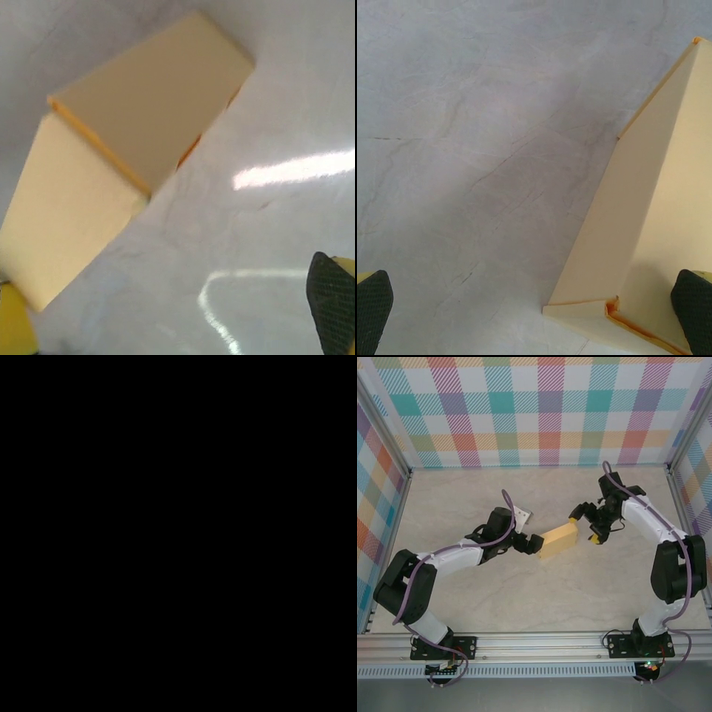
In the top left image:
distance gripper fingertips→the box at (x=133, y=138)? (Unit: centimeters)
4.1cm
